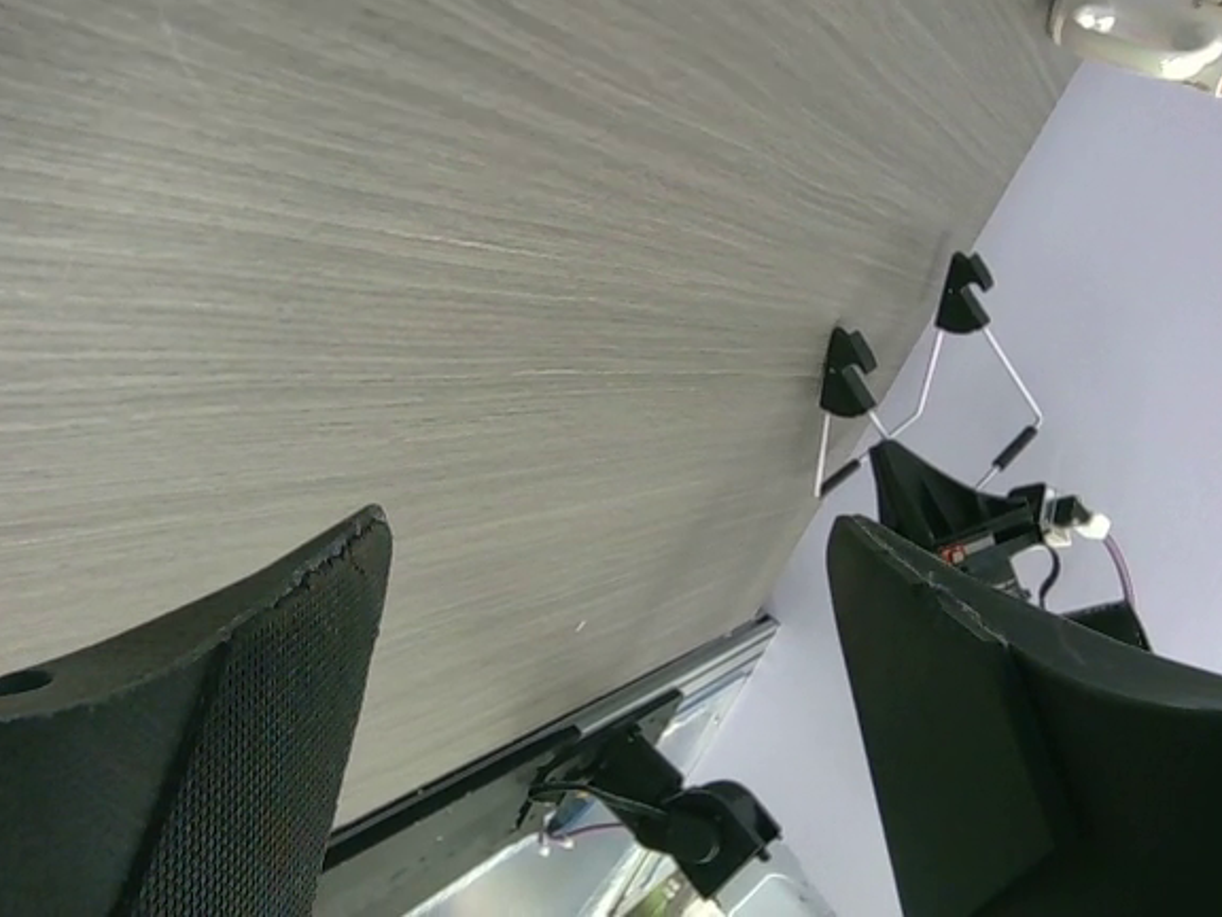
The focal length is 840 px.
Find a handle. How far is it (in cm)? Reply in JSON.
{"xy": [1138, 47], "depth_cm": 52.6}
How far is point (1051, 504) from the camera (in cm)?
62.7
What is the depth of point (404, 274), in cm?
27.6
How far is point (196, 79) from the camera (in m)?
0.20
